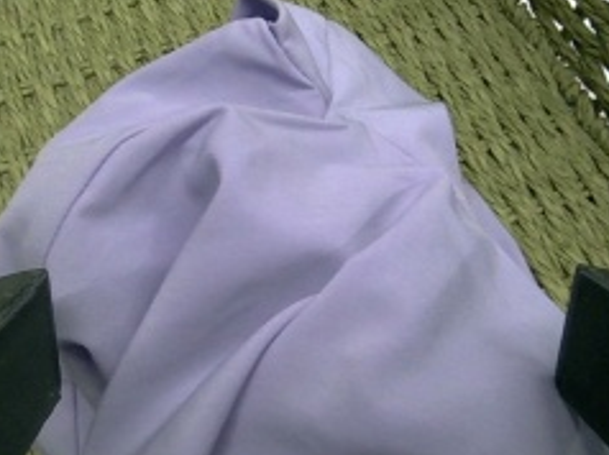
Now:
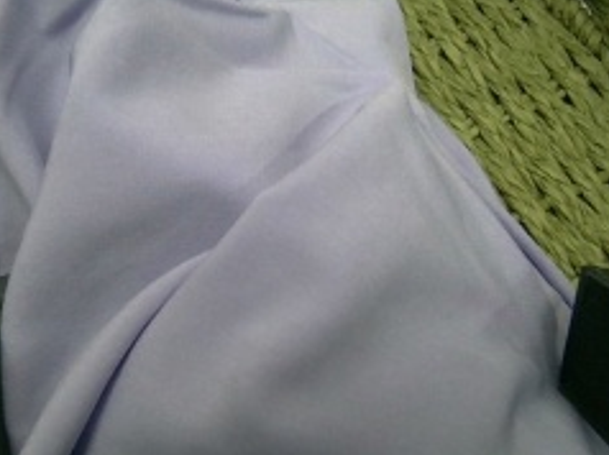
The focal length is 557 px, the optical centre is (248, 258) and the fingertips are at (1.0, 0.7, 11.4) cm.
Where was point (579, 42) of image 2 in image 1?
[603, 152]
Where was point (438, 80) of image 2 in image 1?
[485, 173]
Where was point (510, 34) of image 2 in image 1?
[546, 141]
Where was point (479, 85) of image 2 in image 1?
[519, 180]
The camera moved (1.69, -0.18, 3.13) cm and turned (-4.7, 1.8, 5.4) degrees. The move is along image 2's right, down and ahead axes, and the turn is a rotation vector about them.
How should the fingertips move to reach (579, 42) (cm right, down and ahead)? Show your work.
Match in image 1: (603, 152)
Lens distortion: small
Corrected for the turn = (603, 152) rotated by (4.7, -1.8, -5.4) degrees = (573, 74)
Disparity in y = 74 − 42 = 32 px
Pixels from centre = 74 − 258 = -184 px
Depth = (focal length × move down − pixels from centre × move ahead) / disparity = (557 × (-0.18) − (-184) × 3.13) / 32 = (-100.26 − (-575.92)) / 32 = 475.66 / 32 = 14.9 cm
Right of the camera = (x − centre x) × depth / focal length = (579 − 248) × 14.9 / 557 = 8.9 cm
Down from the camera = (y − centre y) × depth / focal length = (42 − 258) × 14.9 / 557 = -5.8 cm
Offset = (right, down, depth) − fingertips = (8.9, -5.8, 14.9) − (1.0, 0.7, 11.4) = (7.9, -6.5, 3.5) cm
Would closing now pinch that exact spot? no
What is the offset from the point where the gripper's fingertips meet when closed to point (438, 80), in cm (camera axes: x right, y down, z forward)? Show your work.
Match in image 1: (485, 173)
Lens distortion: small
Corrected for the turn = (485, 173) rotated by (4.7, -1.8, -5.4) degrees = (457, 106)
Disparity in y = 106 − 80 = 26 px
Pixels from centre = 106 − 258 = -152 px
Depth = (focal length × move down − pixels from centre × move ahead) / disparity = (557 × (-0.18) − (-152) × 3.13) / 26 = (-100.26 − (-475.76)) / 26 = 375.5 / 26 = 14.4 cm
Right of the camera = (x − centre x) × depth / focal length = (438 − 248) × 14.4 / 557 = 4.9 cm
Down from the camera = (y − centre y) × depth / focal length = (80 − 258) × 14.4 / 557 = -4.6 cm
Offset = (right, down, depth) − fingertips = (4.9, -4.6, 14.4) − (1.0, 0.7, 11.4) = (3.9, -5.3, 3.0) cm
Would closing now pinch that exact spot? no
